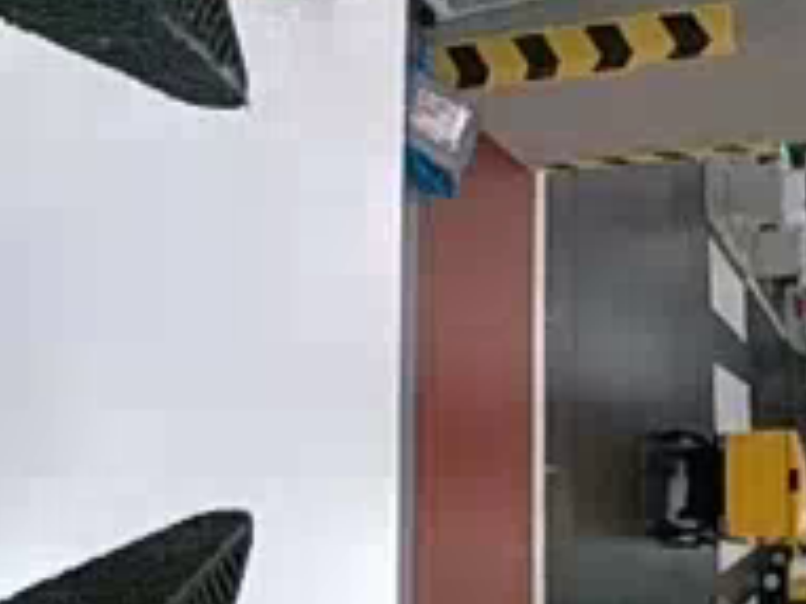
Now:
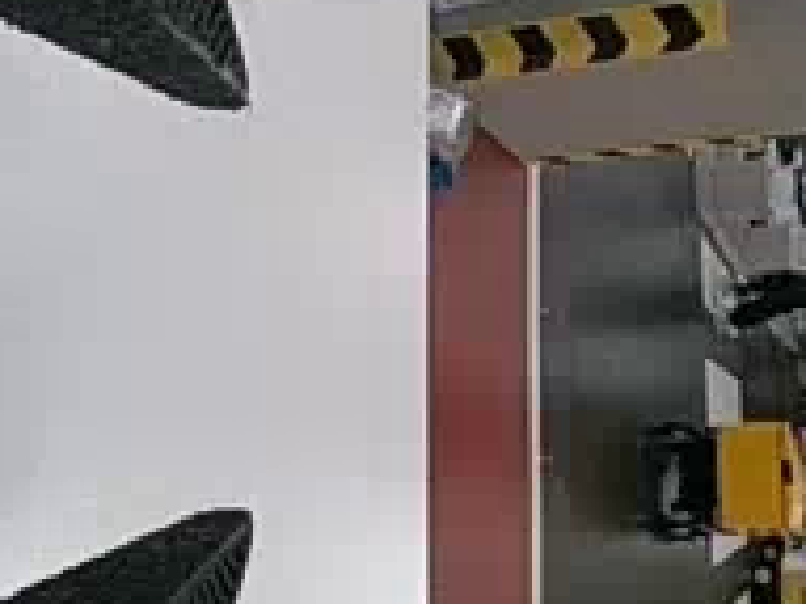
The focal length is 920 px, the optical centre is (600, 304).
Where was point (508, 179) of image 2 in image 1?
[514, 186]
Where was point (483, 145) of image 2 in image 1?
[487, 153]
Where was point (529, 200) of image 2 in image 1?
[535, 207]
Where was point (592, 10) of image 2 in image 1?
[599, 18]
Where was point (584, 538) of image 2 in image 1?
[590, 544]
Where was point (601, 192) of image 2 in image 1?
[609, 197]
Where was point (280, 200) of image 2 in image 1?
[238, 239]
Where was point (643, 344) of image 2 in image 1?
[651, 349]
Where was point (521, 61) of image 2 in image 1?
[525, 69]
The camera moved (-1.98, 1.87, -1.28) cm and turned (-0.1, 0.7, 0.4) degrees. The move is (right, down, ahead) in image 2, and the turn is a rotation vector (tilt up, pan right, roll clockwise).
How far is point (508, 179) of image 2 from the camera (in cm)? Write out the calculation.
Same point in image 1: (514, 186)
Lens distortion: small
Corrected for the turn = (514, 186) rotated by (0.1, -0.7, -0.4) degrees = (502, 185)
Shift in x = 502 − 508 = -6 px, too small to triangulate
Depth ≈ 299.2 cm
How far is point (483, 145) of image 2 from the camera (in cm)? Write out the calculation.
Same point in image 1: (487, 153)
Lens distortion: small
Corrected for the turn = (487, 153) rotated by (0.1, -0.7, -0.4) degrees = (474, 152)
Shift in x = 474 − 483 = -9 px, too small to triangulate
Depth ≈ 281.5 cm
